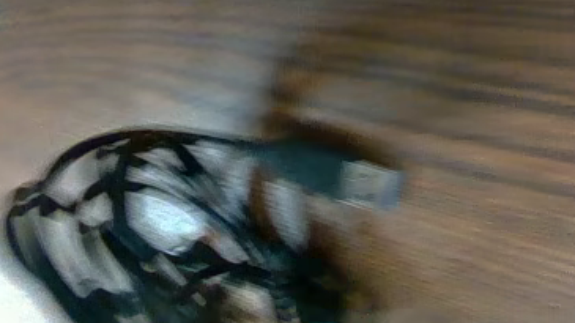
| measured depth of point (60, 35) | 23 cm |
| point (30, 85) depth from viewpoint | 27 cm |
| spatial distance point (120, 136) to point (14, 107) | 10 cm |
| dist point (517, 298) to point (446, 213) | 3 cm |
